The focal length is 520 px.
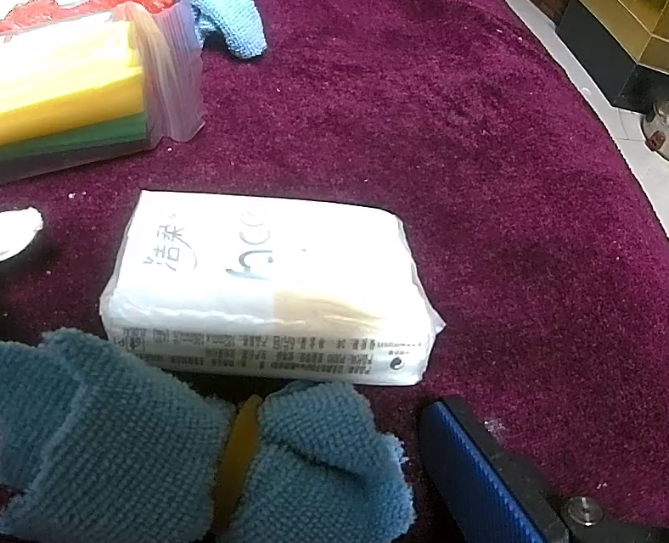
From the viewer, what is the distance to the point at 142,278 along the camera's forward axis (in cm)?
9.8

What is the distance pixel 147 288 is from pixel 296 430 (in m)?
0.040

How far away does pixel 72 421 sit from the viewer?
0.067m

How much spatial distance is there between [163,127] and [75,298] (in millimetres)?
57

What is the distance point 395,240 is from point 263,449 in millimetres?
58

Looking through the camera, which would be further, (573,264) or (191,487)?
(573,264)

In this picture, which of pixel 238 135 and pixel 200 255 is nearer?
pixel 200 255

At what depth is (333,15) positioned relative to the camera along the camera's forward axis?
0.216m

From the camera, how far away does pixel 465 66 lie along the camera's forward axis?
20.6cm

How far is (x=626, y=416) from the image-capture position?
0.129 m

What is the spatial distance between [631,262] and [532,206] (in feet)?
0.137

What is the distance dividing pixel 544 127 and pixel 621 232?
0.052 metres

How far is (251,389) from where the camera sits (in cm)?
10.3

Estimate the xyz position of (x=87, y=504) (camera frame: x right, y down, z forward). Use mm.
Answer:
(-35, 36, 67)

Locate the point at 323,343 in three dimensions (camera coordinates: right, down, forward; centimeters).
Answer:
(-0.2, 1.4, 9.9)

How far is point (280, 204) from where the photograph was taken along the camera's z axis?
0.122 m

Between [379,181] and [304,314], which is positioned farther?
[379,181]

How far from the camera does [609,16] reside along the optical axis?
1603mm

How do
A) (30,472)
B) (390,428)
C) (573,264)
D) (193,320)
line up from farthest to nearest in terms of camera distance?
(573,264), (390,428), (193,320), (30,472)

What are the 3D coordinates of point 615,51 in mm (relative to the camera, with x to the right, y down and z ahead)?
(1098, -764, 1619)

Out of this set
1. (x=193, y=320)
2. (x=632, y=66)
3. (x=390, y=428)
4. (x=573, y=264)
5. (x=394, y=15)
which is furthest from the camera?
(x=632, y=66)

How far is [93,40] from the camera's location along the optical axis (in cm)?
10.4

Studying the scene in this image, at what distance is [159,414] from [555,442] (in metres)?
0.100
